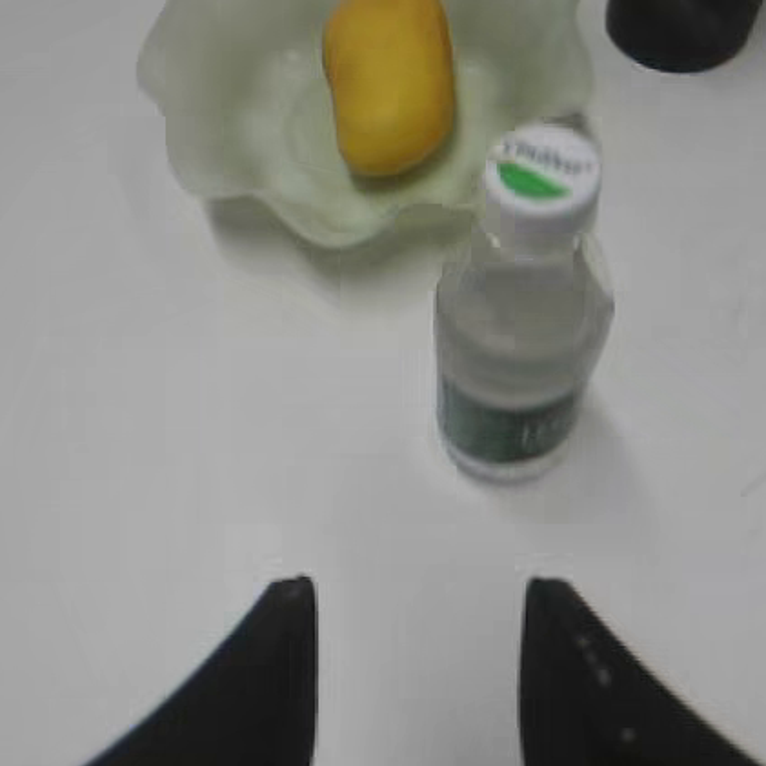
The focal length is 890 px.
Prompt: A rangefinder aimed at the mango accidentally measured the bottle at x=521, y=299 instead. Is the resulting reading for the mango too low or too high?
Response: too low

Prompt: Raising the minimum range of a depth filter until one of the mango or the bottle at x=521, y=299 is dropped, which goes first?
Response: the bottle

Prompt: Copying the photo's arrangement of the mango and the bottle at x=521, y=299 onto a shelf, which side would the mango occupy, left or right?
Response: left

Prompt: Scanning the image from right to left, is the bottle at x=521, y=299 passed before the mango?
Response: yes

